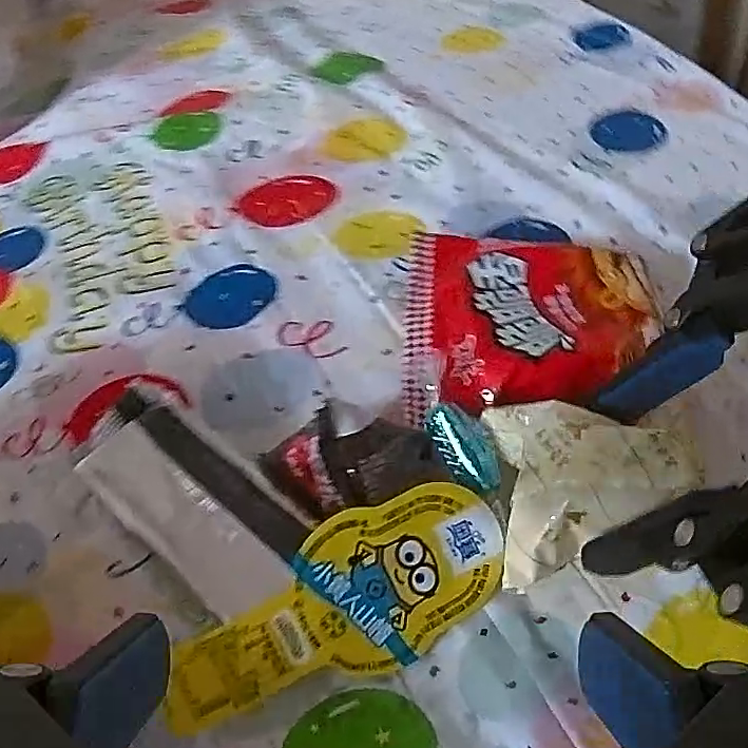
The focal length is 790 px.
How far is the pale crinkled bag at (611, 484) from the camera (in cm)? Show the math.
Physical size ≈ 6.1 cm
Edges: (511, 499), (700, 472)
Size in the image = √((700 − 511)² + (499 − 472)²) = 191 px
Distance = focal length × physical size / size in the image = 790 × 6.1 / 191 = 25.2 cm
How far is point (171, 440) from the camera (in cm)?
27.7
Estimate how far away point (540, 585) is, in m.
0.26
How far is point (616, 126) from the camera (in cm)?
41.6
